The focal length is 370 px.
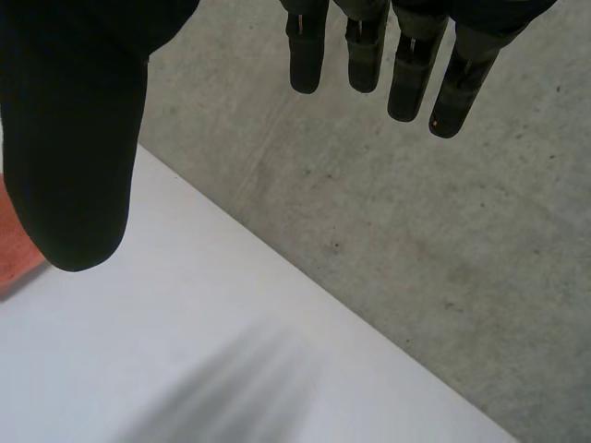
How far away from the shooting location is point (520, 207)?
52.5 cm

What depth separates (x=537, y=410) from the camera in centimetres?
54.0

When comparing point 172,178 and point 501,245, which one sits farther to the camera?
point 172,178

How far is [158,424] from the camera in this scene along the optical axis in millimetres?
261

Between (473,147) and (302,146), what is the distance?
0.271 m

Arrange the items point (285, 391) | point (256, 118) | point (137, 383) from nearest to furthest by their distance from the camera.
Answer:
point (137, 383) → point (285, 391) → point (256, 118)

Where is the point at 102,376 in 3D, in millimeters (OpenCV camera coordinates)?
(-142, 118, 270)

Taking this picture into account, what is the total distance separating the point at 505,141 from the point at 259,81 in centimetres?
41.3

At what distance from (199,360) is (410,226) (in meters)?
0.389

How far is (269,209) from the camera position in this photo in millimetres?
669

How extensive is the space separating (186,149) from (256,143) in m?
0.153

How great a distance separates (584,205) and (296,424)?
0.479 m

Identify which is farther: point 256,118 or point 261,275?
point 256,118

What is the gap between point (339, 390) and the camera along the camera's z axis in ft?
1.329

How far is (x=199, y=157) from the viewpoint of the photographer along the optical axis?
0.713 meters

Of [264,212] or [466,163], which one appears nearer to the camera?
[466,163]

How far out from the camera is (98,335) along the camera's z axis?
29.7 centimetres

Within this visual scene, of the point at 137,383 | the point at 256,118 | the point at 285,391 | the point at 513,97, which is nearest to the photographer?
the point at 137,383

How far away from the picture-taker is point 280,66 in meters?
0.638

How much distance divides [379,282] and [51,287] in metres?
0.464

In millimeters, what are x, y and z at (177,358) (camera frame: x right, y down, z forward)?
(-102, 125, 322)

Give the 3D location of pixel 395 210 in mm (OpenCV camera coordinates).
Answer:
(167, -12, 589)

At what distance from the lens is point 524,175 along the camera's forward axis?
20.42 inches
